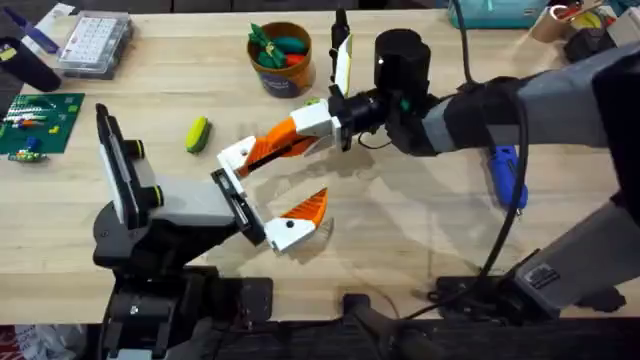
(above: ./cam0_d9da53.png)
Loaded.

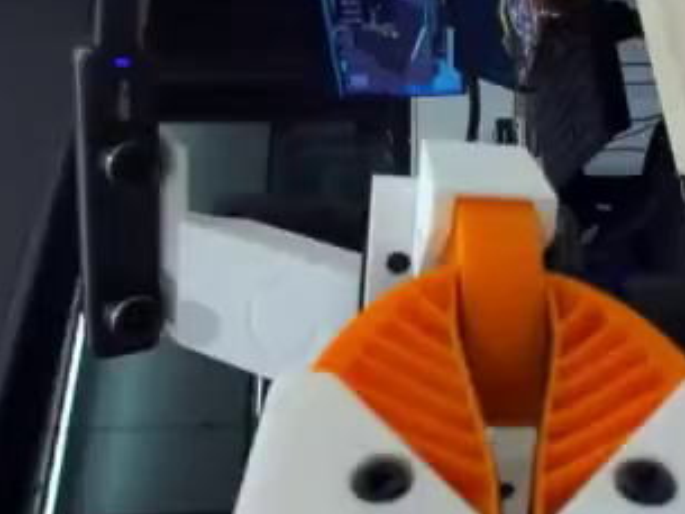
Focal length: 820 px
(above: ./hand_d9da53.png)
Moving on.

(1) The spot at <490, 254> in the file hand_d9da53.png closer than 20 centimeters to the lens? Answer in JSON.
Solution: {"answer": true}
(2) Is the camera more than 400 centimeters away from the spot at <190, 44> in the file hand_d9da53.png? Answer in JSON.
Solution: {"answer": false}
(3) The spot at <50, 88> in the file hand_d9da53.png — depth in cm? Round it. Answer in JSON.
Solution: {"answer_cm": 292}
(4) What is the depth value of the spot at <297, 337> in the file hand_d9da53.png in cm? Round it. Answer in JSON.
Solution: {"answer_cm": 32}
